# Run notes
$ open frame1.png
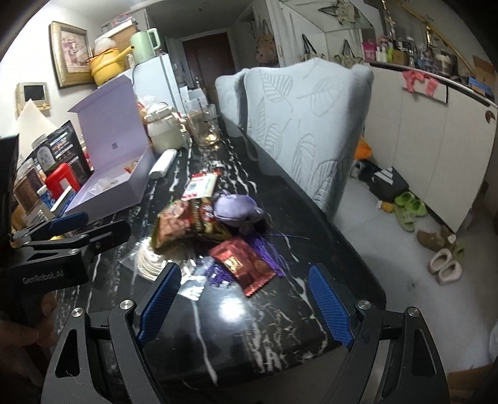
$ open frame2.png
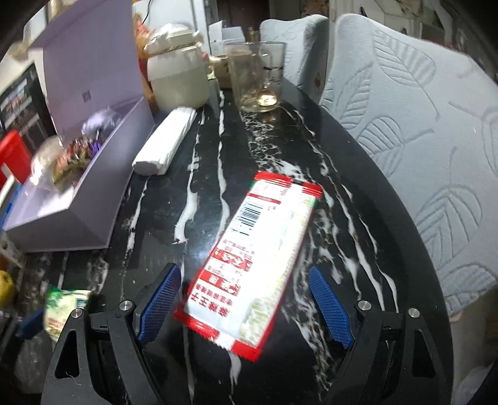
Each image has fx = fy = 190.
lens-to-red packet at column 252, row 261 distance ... 12.2 centimeters
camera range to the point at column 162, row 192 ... 17.6 centimeters
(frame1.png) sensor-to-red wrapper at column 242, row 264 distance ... 19.6 centimeters
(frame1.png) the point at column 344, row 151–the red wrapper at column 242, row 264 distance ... 21.4 centimeters
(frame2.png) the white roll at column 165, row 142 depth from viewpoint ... 19.8 centimeters
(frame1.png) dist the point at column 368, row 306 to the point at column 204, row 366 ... 14.9 centimeters
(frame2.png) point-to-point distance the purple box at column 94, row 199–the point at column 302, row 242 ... 17.6 centimeters
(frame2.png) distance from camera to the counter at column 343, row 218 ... 14.4 centimeters
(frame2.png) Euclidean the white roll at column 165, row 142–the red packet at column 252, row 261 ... 16.8 centimeters
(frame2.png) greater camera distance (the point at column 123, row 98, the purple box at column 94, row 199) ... the point at column 123, row 98
